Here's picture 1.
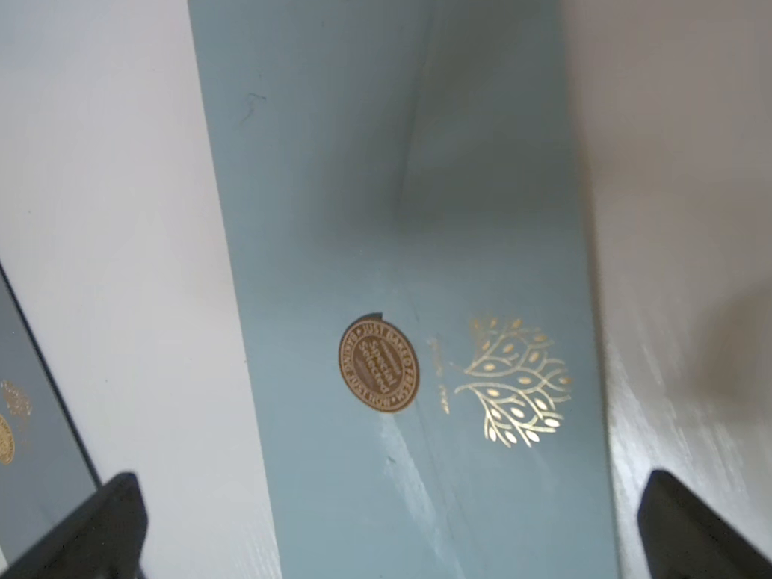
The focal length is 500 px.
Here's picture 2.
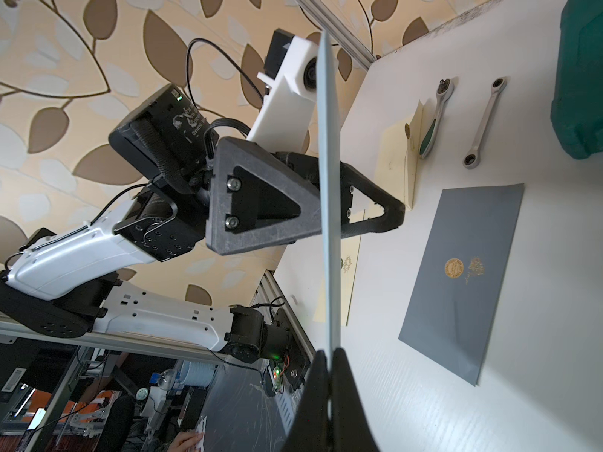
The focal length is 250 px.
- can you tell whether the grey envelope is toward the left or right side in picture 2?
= right
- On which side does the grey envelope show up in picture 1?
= left
